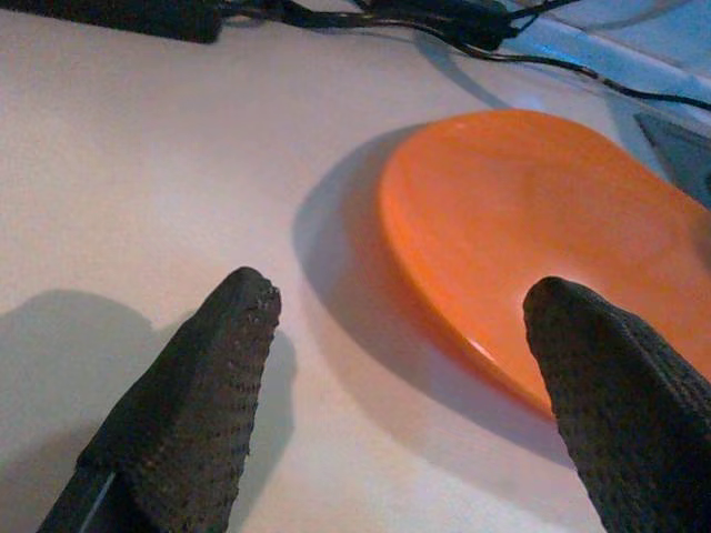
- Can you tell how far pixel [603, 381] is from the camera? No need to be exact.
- 0.07 m
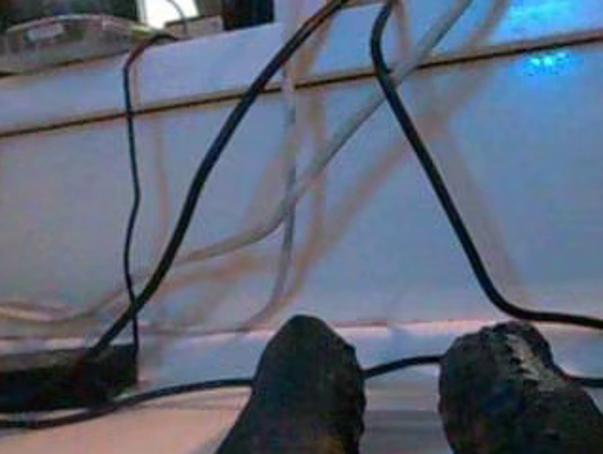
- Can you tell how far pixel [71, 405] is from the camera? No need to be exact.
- 0.54 m
